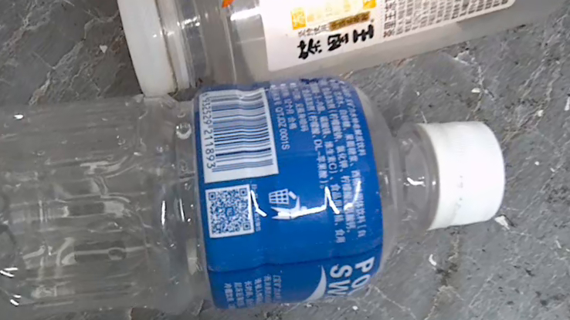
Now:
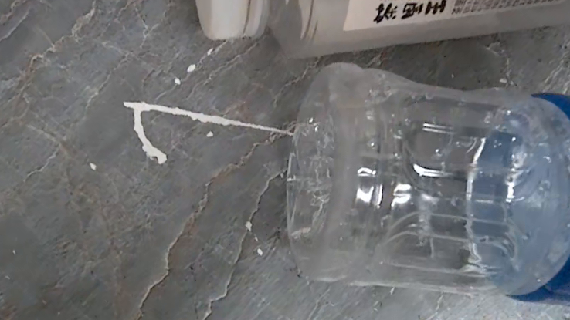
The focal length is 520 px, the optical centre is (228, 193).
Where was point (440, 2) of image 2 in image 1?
[367, 28]
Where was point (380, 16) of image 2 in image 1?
[304, 52]
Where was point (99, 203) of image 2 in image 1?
hidden
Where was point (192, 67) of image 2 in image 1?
hidden
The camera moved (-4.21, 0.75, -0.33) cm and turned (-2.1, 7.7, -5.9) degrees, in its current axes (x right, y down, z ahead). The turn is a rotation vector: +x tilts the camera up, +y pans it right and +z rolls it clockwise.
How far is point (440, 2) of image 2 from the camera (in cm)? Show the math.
In image 1: (367, 28)
Lens distortion: small, but non-square pixels can throw off triangulation
Estimated depth ≈ 16.7 cm
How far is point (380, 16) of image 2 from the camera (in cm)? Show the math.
In image 1: (304, 52)
Lens distortion: small, but non-square pixels can throw off triangulation
Estimated depth ≈ 16.4 cm
